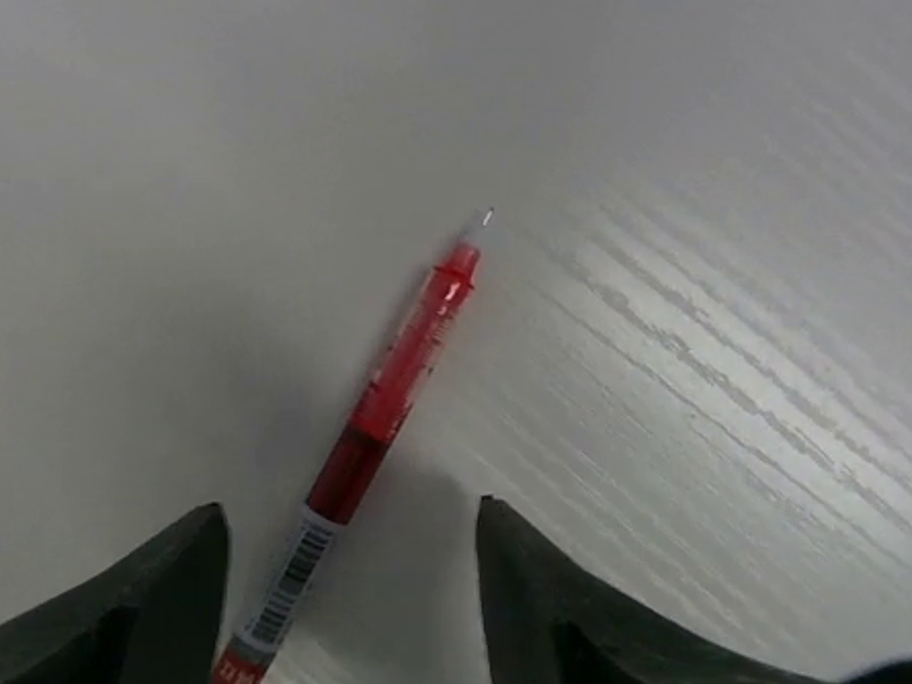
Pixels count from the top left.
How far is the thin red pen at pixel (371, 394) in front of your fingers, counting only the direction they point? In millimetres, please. 23 mm
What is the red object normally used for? It is normally used for writing.
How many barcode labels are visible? There is one barcode label.
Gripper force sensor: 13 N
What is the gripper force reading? The gripper force reading is 13 N.
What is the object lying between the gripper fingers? A pen
